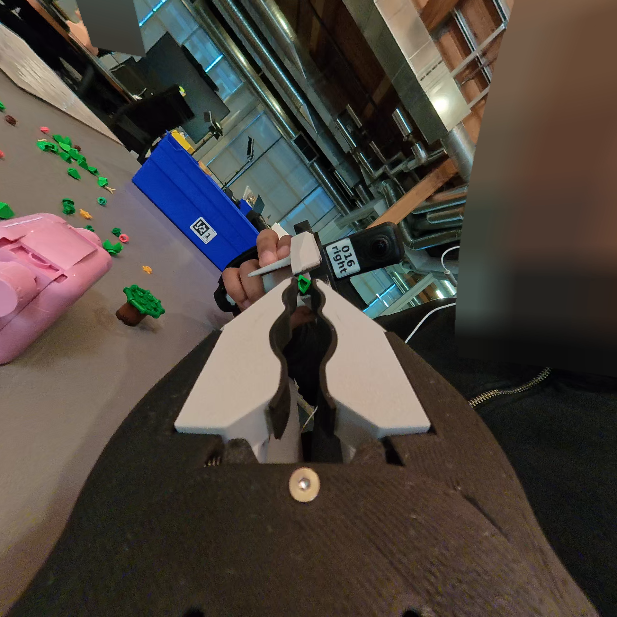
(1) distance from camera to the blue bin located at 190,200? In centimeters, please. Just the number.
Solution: 46
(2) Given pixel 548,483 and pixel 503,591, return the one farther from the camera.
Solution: pixel 548,483
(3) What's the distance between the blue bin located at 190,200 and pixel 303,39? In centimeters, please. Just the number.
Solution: 525
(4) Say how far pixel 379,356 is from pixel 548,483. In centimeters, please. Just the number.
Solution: 18
